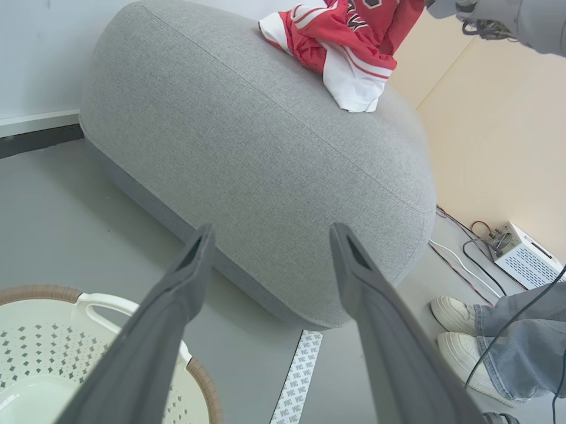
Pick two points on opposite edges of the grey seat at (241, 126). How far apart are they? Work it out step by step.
Actual size ≈ 51.7 cm
Edges: (112, 20), (410, 265)
Apparent size = sqrt((410 - 112)^2 + (265 - 20)^2) = 386 px
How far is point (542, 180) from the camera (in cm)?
121.2
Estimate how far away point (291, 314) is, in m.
0.425
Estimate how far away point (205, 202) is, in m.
0.401
